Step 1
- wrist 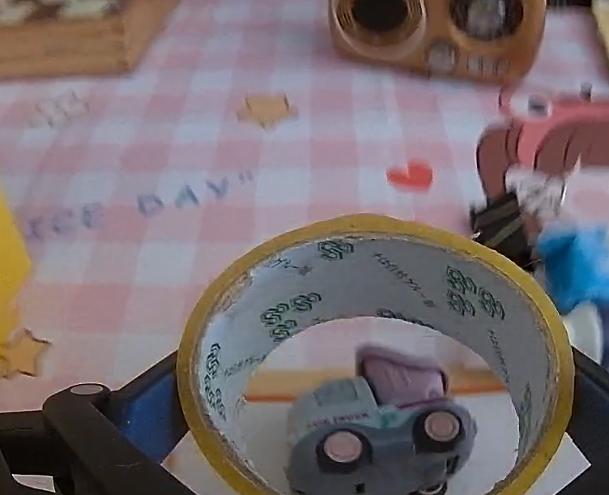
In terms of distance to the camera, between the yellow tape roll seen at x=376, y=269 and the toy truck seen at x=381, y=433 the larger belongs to the toy truck.
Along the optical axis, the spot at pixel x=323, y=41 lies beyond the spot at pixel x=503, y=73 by 0.057 m.
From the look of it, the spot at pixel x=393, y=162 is 0.321 m from the camera.
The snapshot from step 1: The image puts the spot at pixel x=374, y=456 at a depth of 0.169 m.
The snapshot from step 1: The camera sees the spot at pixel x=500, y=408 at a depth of 0.218 m.
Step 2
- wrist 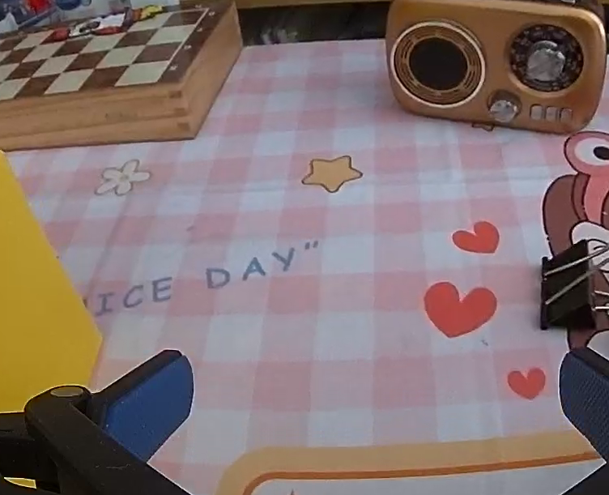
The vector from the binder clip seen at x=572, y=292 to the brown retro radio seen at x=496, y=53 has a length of 0.157 m.
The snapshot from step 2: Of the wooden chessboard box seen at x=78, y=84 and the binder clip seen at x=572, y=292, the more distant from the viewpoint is the wooden chessboard box.
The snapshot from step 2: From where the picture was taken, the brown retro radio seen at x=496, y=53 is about 0.334 m away.
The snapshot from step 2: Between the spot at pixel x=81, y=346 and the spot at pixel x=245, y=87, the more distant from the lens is the spot at pixel x=245, y=87.
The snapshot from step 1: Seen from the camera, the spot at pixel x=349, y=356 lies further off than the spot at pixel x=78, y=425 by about 0.151 m.
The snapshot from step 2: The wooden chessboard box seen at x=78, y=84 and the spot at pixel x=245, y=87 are 0.129 m apart.
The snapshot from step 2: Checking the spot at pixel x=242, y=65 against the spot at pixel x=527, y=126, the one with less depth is the spot at pixel x=527, y=126.
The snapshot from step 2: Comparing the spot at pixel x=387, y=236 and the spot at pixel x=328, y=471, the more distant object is the spot at pixel x=387, y=236.
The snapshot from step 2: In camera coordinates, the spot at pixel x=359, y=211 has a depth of 0.334 m.
